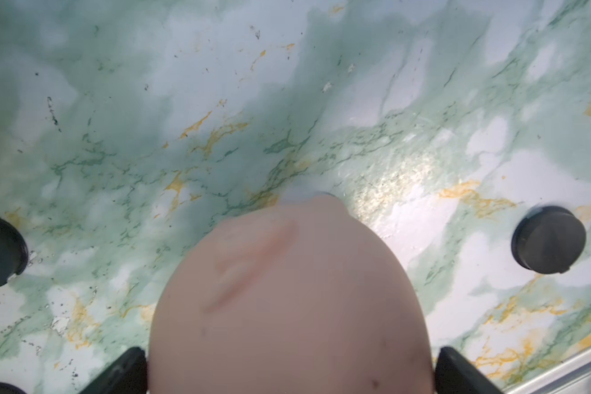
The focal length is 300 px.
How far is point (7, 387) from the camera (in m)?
0.18
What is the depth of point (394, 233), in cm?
15.9
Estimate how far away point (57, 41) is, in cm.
12.8
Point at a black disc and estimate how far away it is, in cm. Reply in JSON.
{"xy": [548, 242], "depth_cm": 15.9}
